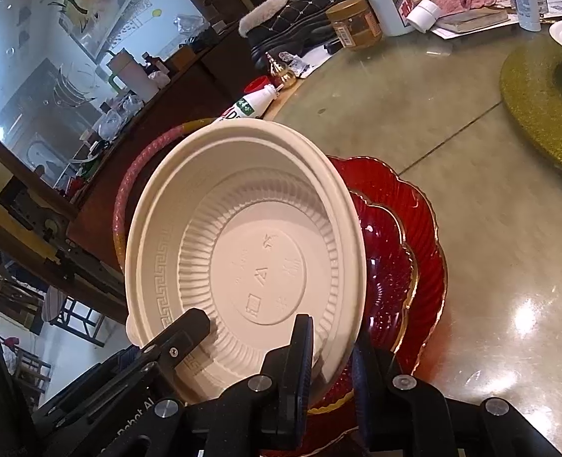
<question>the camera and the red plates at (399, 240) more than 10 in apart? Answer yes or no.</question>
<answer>no</answer>
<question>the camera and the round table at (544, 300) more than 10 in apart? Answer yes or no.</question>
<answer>no</answer>
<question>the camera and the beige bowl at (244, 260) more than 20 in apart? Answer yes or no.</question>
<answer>no</answer>
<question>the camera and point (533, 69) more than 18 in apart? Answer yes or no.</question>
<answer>no</answer>
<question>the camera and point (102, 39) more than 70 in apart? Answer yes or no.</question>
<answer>yes</answer>
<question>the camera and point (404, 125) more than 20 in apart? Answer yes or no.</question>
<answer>no</answer>
